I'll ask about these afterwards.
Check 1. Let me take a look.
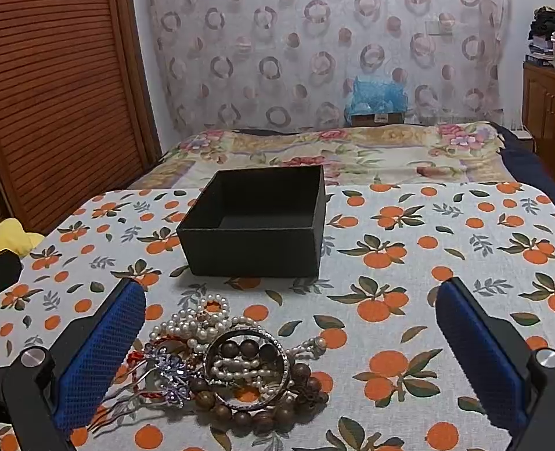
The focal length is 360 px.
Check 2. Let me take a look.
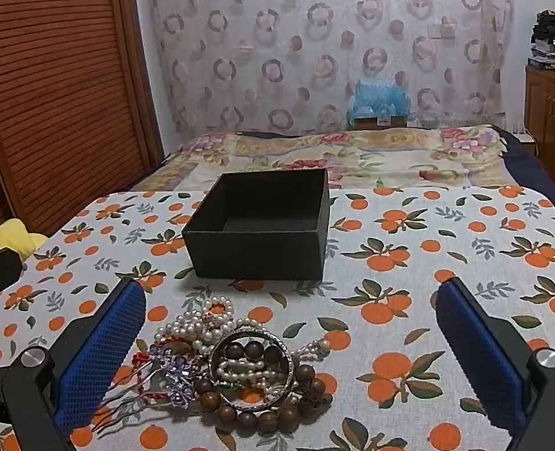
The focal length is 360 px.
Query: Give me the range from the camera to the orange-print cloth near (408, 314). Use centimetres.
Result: 27.8 cm
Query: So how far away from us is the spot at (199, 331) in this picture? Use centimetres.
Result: 27.1 cm
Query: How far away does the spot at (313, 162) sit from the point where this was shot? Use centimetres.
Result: 135.9 cm
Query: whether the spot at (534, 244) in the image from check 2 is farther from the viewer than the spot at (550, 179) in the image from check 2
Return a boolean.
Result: false
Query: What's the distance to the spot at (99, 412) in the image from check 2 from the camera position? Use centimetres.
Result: 22.7 cm
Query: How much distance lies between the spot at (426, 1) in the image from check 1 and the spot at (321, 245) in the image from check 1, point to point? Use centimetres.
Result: 201.4 cm
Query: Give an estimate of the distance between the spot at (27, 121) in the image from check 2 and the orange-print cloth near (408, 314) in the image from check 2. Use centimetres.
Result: 107.5 cm
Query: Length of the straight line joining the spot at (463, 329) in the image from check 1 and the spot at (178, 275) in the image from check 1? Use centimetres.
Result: 31.3 cm
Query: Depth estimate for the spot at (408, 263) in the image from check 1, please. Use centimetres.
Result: 32.3 cm
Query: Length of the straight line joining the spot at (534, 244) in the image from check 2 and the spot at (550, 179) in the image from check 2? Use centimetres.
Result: 91.4 cm
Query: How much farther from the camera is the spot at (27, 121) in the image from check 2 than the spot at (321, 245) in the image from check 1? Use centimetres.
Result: 47.5 cm
